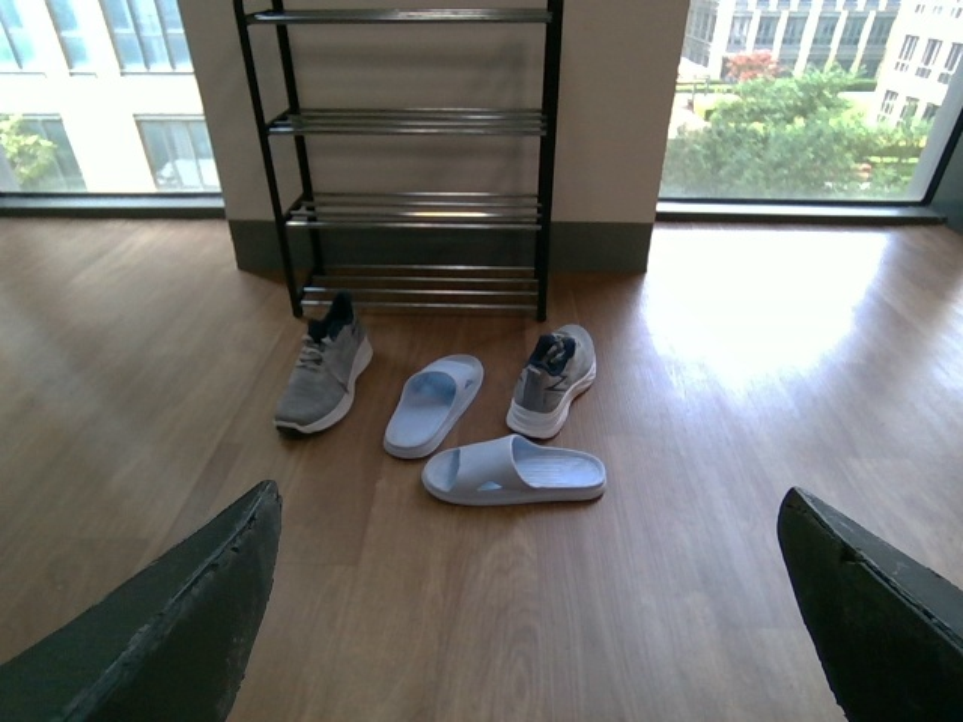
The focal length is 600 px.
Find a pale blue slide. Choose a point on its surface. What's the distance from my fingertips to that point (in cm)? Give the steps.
Where the fingertips would meet: pixel (529, 502), depth ~ 10.0 cm
Pale blue slide: pixel (434, 403), depth ~ 92.7 cm
Forward = object depth - fingertip depth = 92.7 - 10.0 = 82.7 cm
Right of the fingertips ~ -8.2 cm
Down from the fingertips ~ 3.3 cm
Total distance = sqrt(forward**2 + right**2 + down**2) = sqrt(82.7**2 + (-8.2)**2 + 3.3**2) = 83.2 cm
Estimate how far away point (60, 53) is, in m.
1.56
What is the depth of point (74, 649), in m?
0.06
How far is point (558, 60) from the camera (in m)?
1.06
